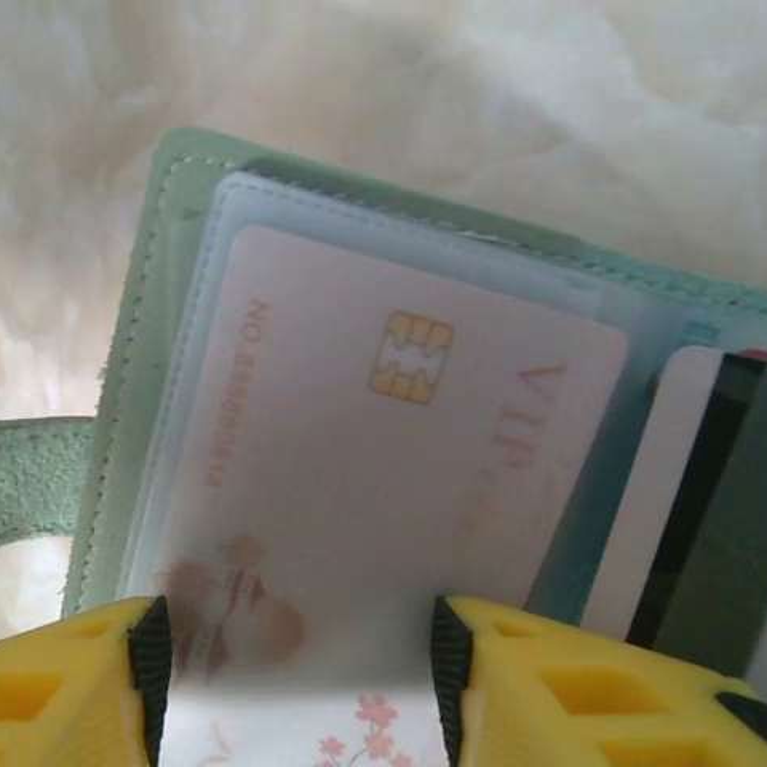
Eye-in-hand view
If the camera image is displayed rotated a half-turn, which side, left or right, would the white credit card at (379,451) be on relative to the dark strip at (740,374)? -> Right.
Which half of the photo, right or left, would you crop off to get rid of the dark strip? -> Right.
